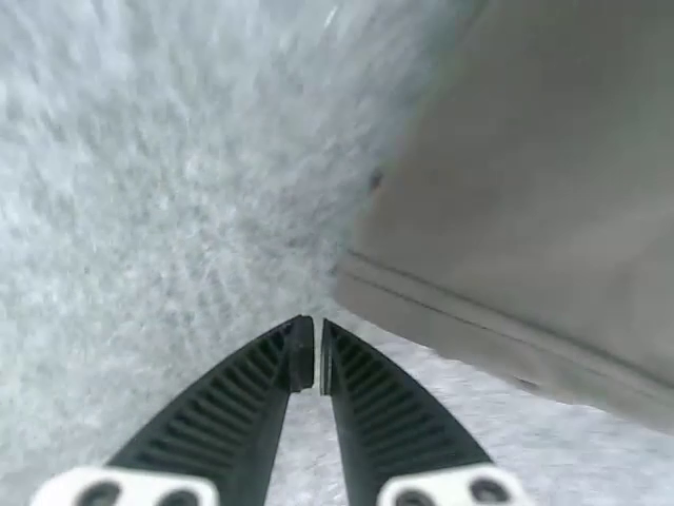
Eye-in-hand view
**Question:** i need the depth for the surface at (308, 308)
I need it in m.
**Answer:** Around 0.197 metres

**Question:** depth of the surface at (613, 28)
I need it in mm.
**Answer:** Around 134 millimetres

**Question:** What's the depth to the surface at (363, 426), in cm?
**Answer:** Around 9.4 centimetres

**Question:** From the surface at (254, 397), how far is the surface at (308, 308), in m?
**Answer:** Around 0.097 metres

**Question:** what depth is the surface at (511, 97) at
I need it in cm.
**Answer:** Around 14.1 centimetres

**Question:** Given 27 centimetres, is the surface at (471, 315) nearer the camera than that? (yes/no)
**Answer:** Yes

